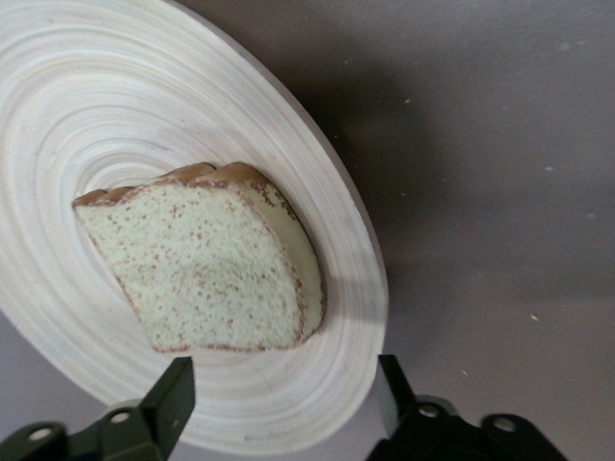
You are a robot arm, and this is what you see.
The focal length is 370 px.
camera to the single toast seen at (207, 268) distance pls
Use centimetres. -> 20.0 cm
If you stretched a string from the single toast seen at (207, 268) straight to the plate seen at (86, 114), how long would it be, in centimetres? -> 10.6 cm
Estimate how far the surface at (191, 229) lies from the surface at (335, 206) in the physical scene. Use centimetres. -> 8.0 cm
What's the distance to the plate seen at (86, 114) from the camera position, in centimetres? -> 19.9 cm
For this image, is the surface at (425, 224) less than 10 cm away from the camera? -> no
